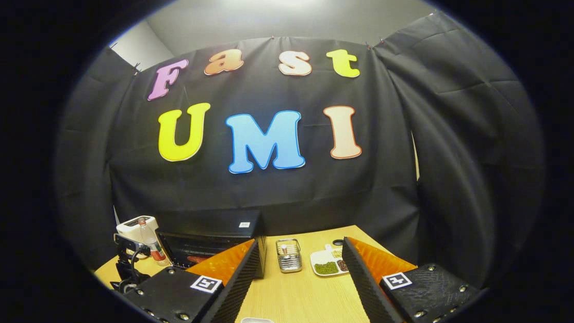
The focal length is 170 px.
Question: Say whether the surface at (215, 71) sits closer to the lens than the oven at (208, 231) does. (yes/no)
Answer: No.

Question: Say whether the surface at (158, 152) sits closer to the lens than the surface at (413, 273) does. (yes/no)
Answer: No.

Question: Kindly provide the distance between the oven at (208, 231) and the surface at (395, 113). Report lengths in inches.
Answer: Around 40.3 in.

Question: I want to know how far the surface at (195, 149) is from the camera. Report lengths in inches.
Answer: Around 27.3 in.

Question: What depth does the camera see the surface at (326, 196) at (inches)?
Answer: Around 27.8 in.

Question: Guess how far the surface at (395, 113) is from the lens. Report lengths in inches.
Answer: Around 29.1 in.

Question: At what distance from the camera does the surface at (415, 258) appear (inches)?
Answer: Around 22.8 in.

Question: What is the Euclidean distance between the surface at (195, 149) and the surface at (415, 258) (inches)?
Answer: Around 54.0 in.

